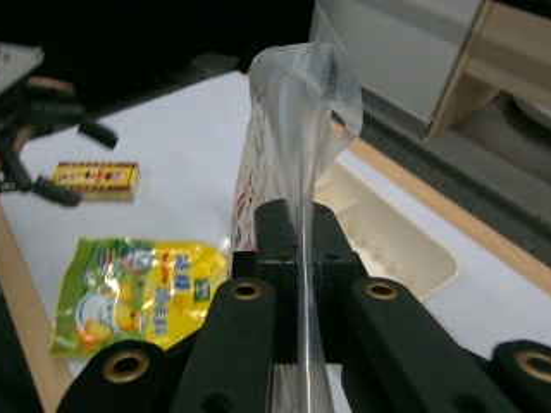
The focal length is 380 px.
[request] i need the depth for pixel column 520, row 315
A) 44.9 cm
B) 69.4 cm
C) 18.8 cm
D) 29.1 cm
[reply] A
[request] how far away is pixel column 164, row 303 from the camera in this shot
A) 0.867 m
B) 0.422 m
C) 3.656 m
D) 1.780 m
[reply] B
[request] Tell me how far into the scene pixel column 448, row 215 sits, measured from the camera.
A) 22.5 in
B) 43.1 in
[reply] A
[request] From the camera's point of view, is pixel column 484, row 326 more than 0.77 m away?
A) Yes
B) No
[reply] B
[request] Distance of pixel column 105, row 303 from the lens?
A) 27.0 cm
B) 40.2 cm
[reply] B
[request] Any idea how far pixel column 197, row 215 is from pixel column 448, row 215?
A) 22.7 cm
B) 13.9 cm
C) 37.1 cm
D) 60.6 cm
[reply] C
